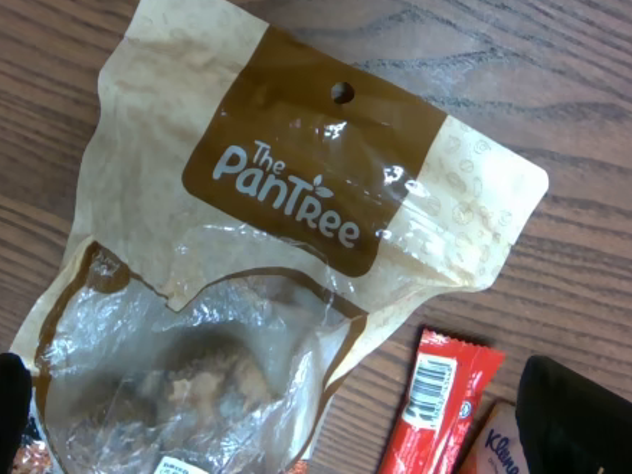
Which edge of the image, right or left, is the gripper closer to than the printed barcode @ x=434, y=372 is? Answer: left
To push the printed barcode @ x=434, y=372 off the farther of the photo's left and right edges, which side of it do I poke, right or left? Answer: right
